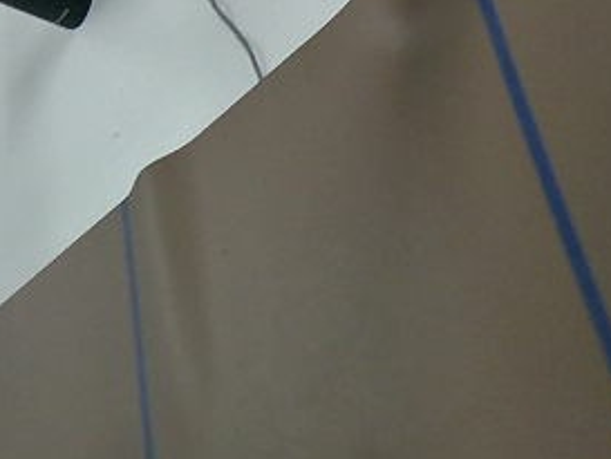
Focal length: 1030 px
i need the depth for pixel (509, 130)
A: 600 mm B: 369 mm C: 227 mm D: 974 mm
A
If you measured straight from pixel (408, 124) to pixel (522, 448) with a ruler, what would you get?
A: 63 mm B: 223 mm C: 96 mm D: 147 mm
B
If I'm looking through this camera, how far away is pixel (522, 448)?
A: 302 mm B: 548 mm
B
